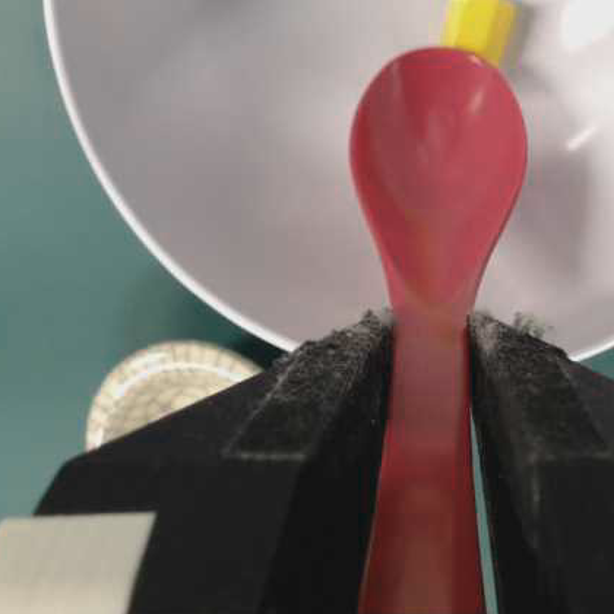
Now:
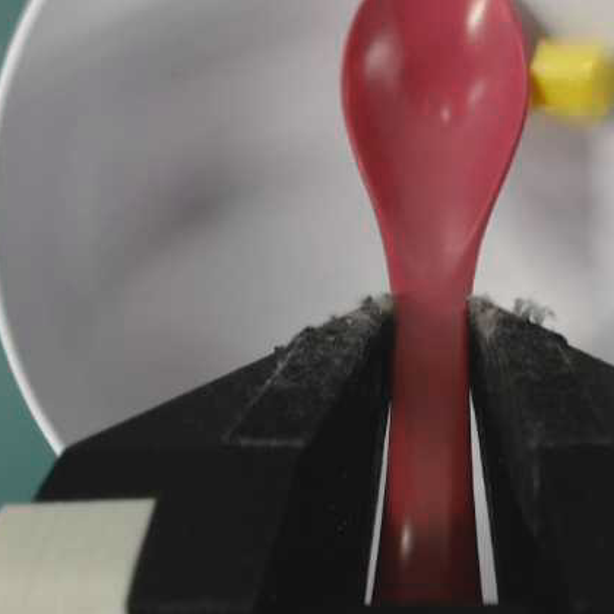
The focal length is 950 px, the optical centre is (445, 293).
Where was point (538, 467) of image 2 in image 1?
on the gripper
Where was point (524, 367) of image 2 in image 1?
on the gripper
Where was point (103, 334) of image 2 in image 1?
[151, 101]
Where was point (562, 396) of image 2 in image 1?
on the gripper
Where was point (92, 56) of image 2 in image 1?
out of view
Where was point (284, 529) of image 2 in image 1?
on the gripper
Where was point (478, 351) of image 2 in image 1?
on the gripper
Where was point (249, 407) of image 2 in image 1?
on the gripper
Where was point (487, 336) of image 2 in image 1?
on the gripper
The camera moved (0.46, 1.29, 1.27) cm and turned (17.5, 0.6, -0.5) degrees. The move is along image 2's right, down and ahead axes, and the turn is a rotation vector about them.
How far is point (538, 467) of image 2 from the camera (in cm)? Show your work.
Match in image 1: it moves with the camera, so can't triangulate
Estimated depth ≈ 8.9 cm
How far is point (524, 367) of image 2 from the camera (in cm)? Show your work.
Match in image 1: it moves with the camera, so can't triangulate
Estimated depth ≈ 11.6 cm
